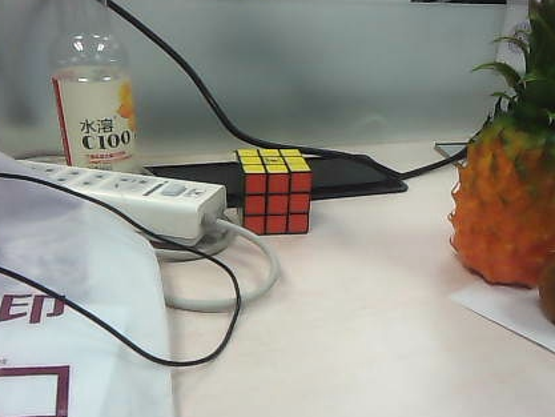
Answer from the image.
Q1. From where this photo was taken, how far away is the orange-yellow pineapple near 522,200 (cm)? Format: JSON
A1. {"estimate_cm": 41.7}

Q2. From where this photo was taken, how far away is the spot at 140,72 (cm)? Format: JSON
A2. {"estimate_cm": 65.3}

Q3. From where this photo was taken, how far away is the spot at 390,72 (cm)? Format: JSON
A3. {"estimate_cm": 73.1}

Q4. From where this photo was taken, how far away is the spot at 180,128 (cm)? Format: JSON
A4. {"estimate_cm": 69.2}

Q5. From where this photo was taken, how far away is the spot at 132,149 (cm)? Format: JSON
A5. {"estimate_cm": 57.1}

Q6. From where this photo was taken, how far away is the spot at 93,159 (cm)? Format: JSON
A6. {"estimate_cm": 55.1}

